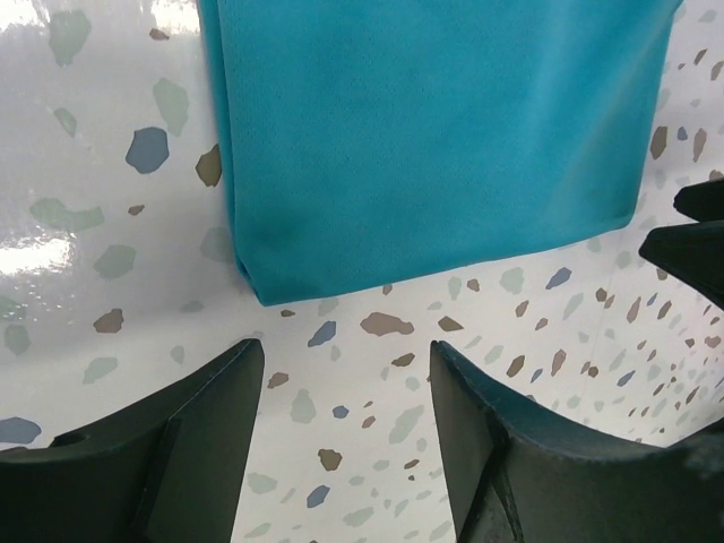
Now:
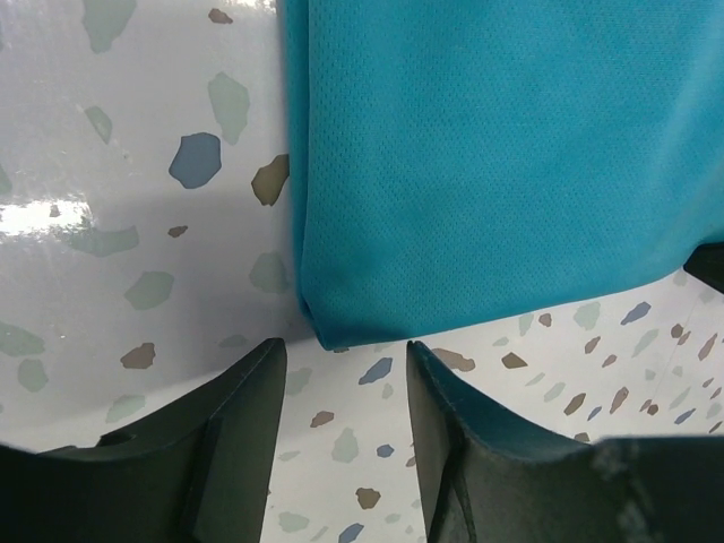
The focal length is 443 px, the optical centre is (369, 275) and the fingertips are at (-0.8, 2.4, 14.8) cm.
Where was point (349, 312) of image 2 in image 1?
[282, 274]
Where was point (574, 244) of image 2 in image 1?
[470, 207]
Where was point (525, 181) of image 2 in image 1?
[420, 154]
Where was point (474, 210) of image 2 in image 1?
[379, 181]
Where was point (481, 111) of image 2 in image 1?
[374, 97]
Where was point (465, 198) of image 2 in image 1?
[370, 170]
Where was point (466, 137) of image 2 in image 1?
[364, 118]
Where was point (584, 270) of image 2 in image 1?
[484, 230]
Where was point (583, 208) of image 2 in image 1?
[472, 175]
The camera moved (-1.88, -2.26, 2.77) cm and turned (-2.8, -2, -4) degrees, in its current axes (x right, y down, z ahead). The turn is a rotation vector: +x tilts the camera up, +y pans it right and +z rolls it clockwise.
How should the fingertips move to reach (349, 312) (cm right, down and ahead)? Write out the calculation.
Match in image 1: (282, 274)
Lens distortion: small
With the camera's turn undone = (282, 274) rotated by (2.8, 2, 4) degrees = (299, 247)
Disparity in y = 247 - 312 = -65 px
Pixels from centre = 247 - 275 = -28 px
Depth = (focal length * move down - pixels from centre * move ahead) / disparity = (443 * (-2.26) - (-28) * 2.77) / (-65) = (-1001.18 - (-77.56)) / (-65) = -923.62 / (-65) = 14.2 cm
Right of the camera = (x - centre x) * depth / focal length = (349 - 369) * 14.2 / 443 = -0.6 cm
Down from the camera = (y - centre y) * depth / focal length = (312 - 275) * 14.2 / 443 = 1.2 cm
From the fingertips = (right, down, depth) - fingertips = (-0.6, 1.2, 14.2) - (-0.8, 2.4, 14.8) = (0.2, -1.2, -0.6) cm
Between the fingers? maybe
